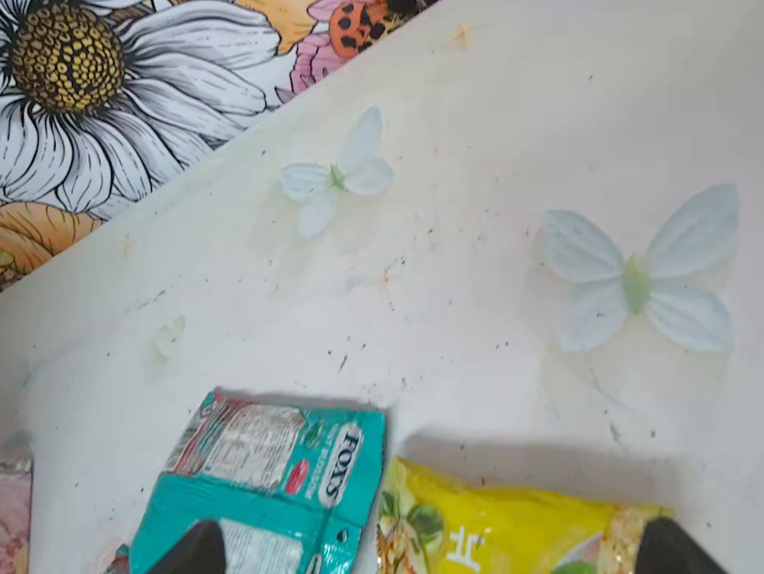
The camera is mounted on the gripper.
tcp to the teal packet seen at <283, 530> along the approach axis, how far
=> 118 mm
Sideways and up-down adjustment to point the claw at the yellow packet seen at <505, 561>?
=> 30 mm right, then 123 mm down
The teal packet seen at <283, 530>, left or right of the fingertips, and how much?
=> 81 mm left
